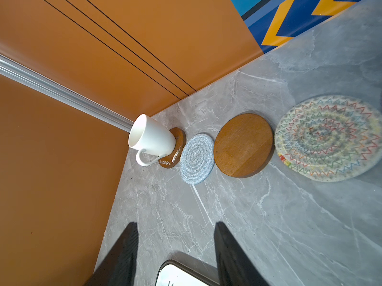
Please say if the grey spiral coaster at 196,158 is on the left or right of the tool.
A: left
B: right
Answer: B
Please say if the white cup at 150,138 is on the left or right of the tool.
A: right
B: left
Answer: B
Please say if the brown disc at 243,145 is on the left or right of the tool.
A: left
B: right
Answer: B
